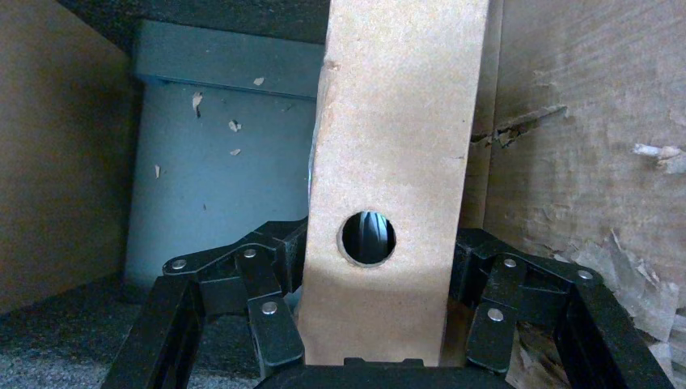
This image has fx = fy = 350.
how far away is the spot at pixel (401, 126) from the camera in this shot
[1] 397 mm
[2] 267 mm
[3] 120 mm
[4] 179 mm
3
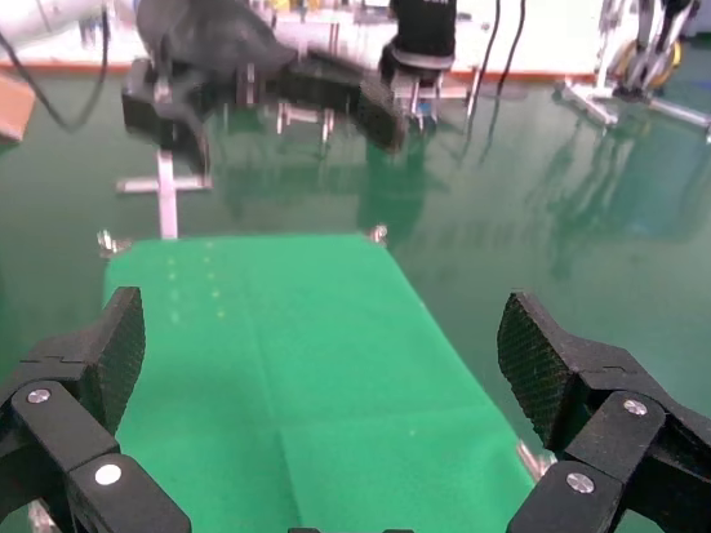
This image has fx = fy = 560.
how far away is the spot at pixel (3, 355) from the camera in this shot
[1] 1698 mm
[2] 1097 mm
1
